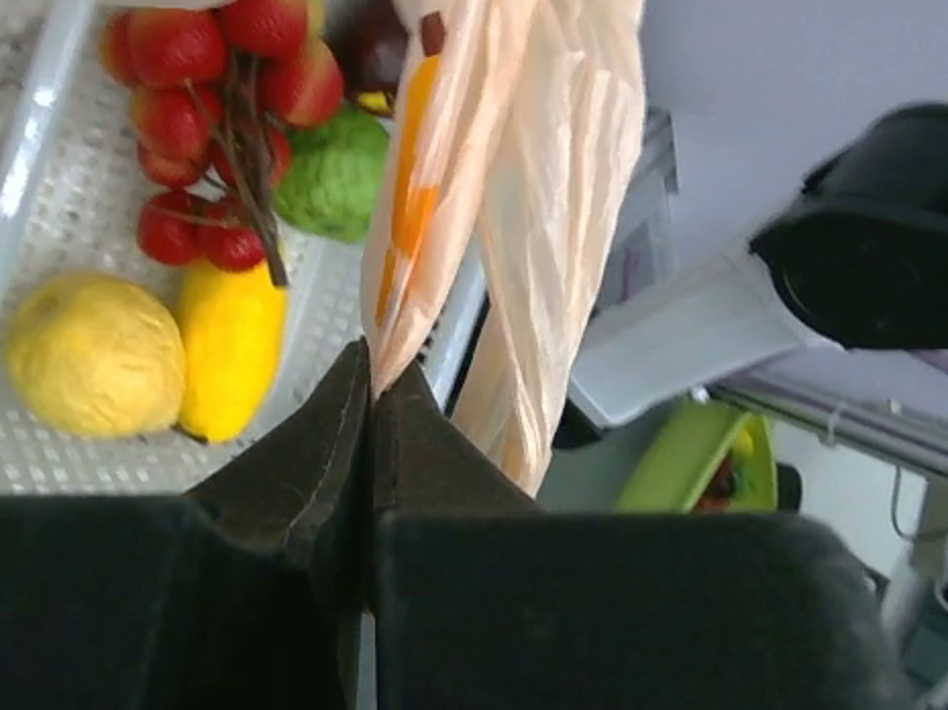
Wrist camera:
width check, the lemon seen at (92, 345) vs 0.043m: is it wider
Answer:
yes
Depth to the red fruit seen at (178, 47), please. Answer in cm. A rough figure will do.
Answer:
roughly 32cm
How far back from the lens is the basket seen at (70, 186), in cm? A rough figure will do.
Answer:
roughly 38cm
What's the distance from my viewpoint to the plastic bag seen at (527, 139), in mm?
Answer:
roughly 142mm
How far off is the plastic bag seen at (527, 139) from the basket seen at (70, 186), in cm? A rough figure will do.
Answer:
roughly 30cm
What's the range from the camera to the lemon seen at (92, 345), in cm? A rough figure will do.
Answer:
roughly 34cm
